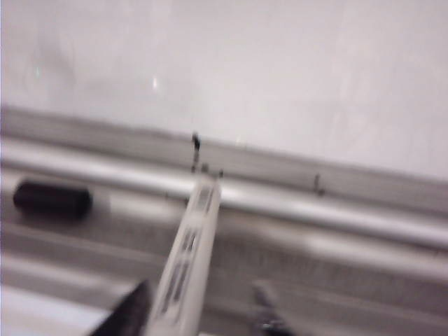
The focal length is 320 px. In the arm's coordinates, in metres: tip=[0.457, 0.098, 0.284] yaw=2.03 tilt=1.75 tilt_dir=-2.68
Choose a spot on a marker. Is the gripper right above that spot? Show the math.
Marker: at (190, 260)
Where the gripper would land: (198, 290)
Gap right in the picture ≈ -0.005 m
Gap up in the picture ≈ 0.013 m
Picture right, in the arm's axes = (cos(yaw), sin(yaw)) = (cos(2.03), sin(2.03)) = (-0.443, 0.896)
Picture up, in the arm's axes = (-sin(yaw), cos(yaw)) = (-0.896, -0.443)
Move = gap right × picture right + gap up × picture up = -0.005 × (-0.443, 0.896) + 0.013 × (-0.896, -0.443) = (-0.009, -0.010) m
Target = tip + move = (0.457, 0.098) + (-0.009, -0.010) = (0.448, 0.088) m
Length of the move = √((-0.009)² + (-0.010)²) = 0.013 m
Lined up (within 0.02 m)? 0.013 < 0.02, so yes
